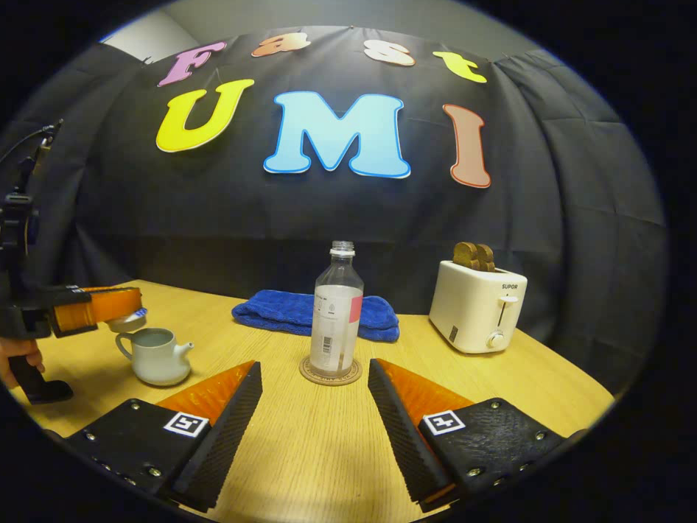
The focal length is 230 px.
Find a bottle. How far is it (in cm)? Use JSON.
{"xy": [340, 286], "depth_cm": 24.9}
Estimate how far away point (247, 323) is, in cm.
41.6
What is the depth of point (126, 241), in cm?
56.6
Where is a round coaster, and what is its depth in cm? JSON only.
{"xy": [333, 381], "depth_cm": 25.8}
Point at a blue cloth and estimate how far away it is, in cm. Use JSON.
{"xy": [278, 310], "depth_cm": 43.0}
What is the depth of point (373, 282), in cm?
53.0
